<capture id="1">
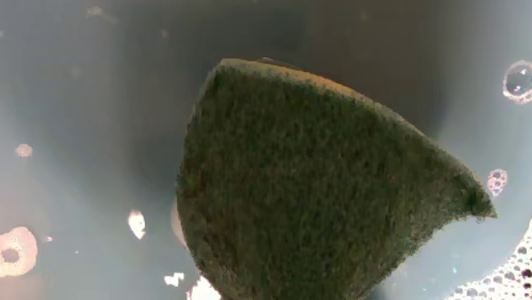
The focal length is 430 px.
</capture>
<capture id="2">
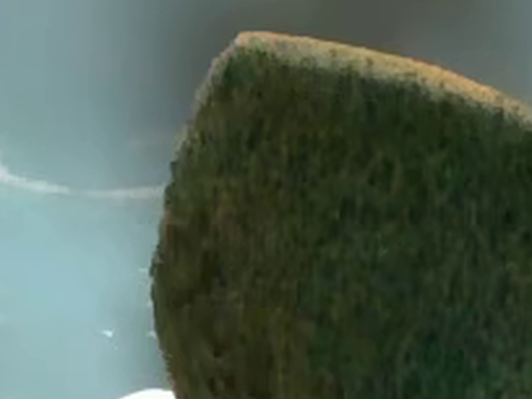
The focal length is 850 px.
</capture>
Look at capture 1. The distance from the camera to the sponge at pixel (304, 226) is 0.082m.
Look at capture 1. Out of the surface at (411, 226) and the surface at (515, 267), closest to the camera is the surface at (411, 226).
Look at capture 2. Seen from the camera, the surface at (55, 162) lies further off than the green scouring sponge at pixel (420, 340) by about 0.085m.
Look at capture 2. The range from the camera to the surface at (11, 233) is 0.169m.
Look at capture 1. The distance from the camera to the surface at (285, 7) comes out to 0.100m.
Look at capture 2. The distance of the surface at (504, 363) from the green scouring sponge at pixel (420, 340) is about 0.009m.
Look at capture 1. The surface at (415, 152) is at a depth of 0.083m.
